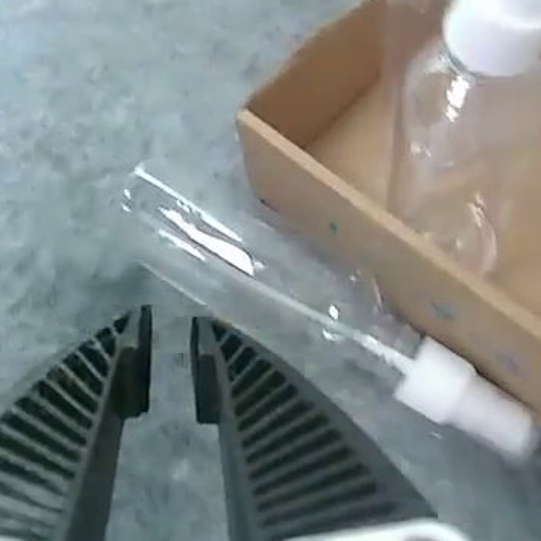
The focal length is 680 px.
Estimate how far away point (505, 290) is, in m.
0.25
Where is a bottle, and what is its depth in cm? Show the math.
Position in the image: (249, 272)
Opposite edges: (125, 190), (532, 451)
Span in the image = sqrt((532 - 125)^2 + (451 - 190)^2) = 483 px
Physical span ≈ 18.4 cm
Depth = focal length * physical span / span in the image = 680 * 18.4 / 483 = 25.9 cm
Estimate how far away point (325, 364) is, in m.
0.25
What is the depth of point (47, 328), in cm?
27.2
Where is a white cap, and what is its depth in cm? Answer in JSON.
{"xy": [441, 385], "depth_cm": 23.3}
